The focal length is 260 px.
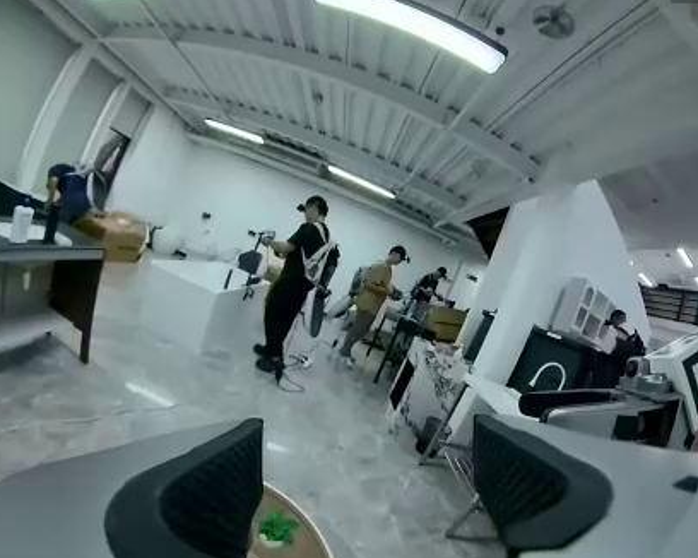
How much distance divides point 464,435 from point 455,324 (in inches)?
63.54

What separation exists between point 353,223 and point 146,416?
14.558ft

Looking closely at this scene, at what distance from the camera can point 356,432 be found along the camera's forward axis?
1.808 meters

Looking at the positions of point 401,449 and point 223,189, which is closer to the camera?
point 401,449

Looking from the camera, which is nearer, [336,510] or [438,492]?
[336,510]

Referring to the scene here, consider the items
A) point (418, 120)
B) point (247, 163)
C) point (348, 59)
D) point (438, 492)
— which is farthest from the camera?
point (247, 163)

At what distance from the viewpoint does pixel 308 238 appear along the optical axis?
2171 millimetres

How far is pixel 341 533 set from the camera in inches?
35.19

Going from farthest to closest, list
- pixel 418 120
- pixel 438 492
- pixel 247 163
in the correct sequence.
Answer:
pixel 247 163, pixel 418 120, pixel 438 492

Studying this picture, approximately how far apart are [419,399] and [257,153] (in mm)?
4923

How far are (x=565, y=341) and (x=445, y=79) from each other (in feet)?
7.498

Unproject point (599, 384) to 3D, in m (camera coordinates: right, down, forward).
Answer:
(1.743, 0.722, 1.248)

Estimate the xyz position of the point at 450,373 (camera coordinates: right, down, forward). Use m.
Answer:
(0.828, 0.778, 1.931)

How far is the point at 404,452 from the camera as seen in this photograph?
1.727 m

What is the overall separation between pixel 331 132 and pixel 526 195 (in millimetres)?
2820

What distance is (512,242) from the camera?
257.5 cm

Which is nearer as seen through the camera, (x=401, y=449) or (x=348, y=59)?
(x=401, y=449)

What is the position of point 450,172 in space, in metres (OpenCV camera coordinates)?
(1.368, -1.486, 3.255)

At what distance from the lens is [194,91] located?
3593mm

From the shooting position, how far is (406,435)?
1.948 meters

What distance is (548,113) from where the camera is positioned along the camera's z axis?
5.053ft

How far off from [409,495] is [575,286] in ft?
10.148

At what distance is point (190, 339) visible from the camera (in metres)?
1.989
